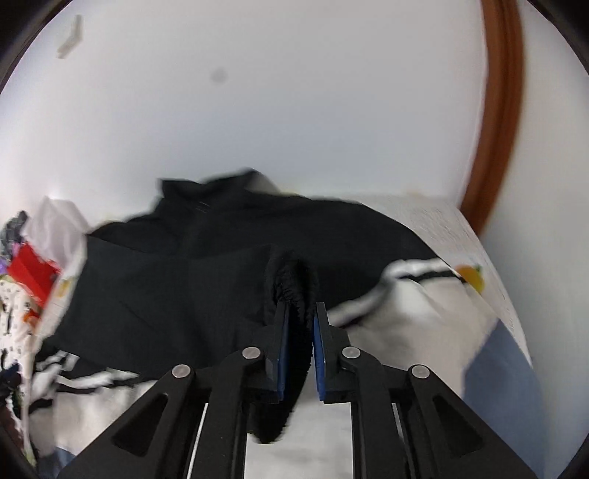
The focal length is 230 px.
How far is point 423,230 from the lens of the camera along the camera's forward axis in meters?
0.347

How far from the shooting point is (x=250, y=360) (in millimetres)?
71

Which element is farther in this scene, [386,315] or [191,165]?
[191,165]

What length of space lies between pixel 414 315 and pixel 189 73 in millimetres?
514

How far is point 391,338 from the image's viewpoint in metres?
0.183

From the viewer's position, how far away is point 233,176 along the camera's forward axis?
0.428 metres

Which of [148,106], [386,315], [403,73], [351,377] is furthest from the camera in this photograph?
[148,106]

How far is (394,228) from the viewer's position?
0.294 meters

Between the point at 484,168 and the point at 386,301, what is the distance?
15.10 inches

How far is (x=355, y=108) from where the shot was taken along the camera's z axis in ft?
1.130

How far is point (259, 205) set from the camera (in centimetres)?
37.6

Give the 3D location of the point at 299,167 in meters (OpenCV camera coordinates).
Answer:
(0.002, -0.161, 0.434)

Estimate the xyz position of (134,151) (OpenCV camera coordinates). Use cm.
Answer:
(-38.4, -22.6, 39.9)

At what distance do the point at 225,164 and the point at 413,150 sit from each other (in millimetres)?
389

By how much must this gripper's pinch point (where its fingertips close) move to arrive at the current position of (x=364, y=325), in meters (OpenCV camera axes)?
(0.061, 0.036, 0.069)

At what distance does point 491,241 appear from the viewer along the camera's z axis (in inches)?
14.15

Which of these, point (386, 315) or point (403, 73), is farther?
point (403, 73)

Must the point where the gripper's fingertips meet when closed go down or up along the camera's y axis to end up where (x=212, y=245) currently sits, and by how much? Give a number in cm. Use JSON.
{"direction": "up", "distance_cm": 4.0}

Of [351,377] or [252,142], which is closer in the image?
[351,377]

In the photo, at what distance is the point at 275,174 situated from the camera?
1.465ft

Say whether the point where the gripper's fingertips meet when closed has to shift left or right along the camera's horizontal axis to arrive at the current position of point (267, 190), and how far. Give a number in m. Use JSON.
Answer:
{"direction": "left", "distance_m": 0.063}

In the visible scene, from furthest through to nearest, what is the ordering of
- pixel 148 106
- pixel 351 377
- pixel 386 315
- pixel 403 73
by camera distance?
pixel 148 106 > pixel 403 73 > pixel 386 315 > pixel 351 377

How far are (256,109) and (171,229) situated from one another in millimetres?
266

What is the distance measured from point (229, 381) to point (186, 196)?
1.444 ft

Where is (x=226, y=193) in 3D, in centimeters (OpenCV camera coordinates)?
(-13.7, -10.5, 41.6)

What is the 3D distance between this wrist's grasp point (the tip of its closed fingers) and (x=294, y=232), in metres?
0.196

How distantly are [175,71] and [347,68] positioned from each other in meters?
0.320
